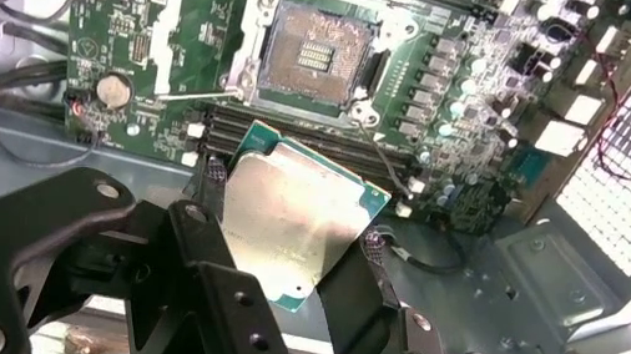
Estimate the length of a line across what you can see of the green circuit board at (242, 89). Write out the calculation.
True size ≈ 29.5 cm
Opposite edges: (69, 89), (550, 89)
Apparent size = 550 - 69 = 481 px
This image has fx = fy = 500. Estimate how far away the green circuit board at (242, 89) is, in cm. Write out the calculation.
Distance from the camera = focal length · true size / apparent size = 500 · 29.5 / 481 = 30.7 cm
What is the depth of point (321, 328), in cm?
24.3
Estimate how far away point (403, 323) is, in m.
0.12
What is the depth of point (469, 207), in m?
0.35
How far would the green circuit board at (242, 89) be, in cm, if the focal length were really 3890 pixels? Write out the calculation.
Distance from the camera = focal length · true size / apparent size = 3890 · 29.5 / 481 = 238.6 cm
